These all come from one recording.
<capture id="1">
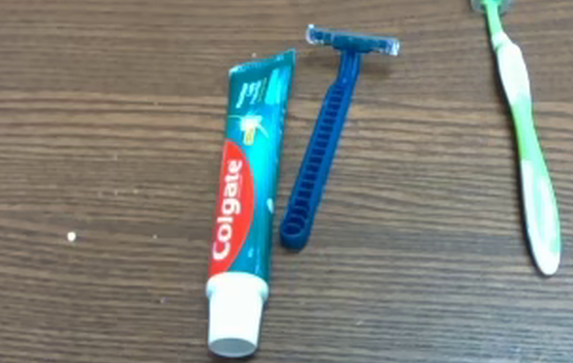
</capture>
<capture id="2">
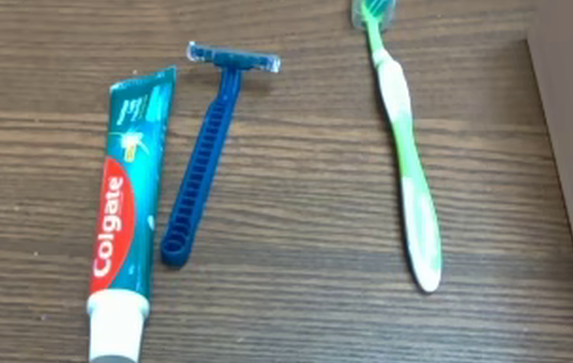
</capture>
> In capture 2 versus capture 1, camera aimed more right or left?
right
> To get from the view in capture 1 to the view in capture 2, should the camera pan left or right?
right
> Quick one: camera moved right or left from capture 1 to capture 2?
right
